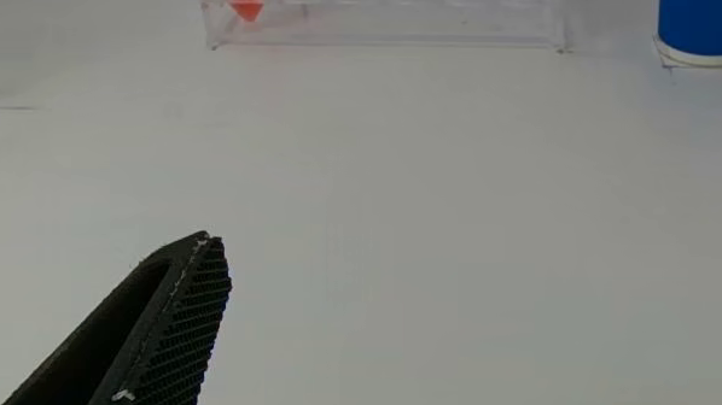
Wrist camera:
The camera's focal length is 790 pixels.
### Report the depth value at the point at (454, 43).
Roughly 534 mm from the viewpoint.

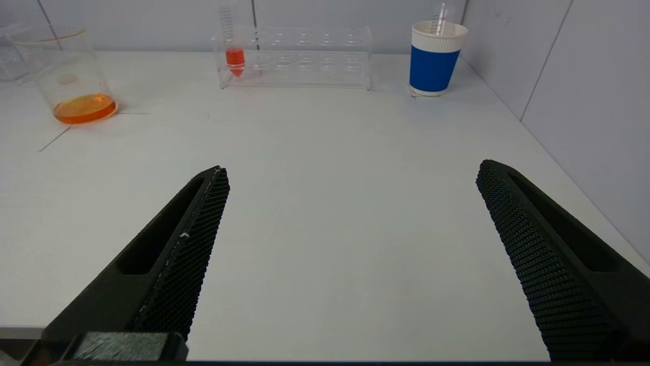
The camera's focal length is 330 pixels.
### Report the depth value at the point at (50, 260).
Roughly 262 mm from the viewpoint.

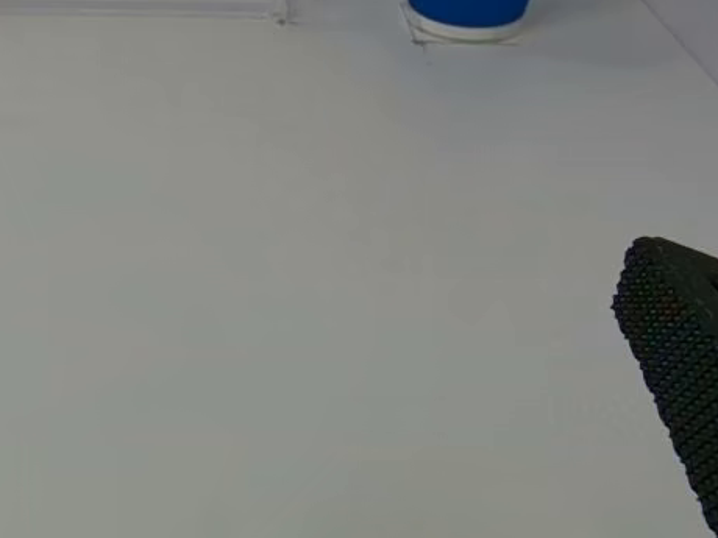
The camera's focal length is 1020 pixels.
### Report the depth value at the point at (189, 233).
Roughly 369 mm from the viewpoint.

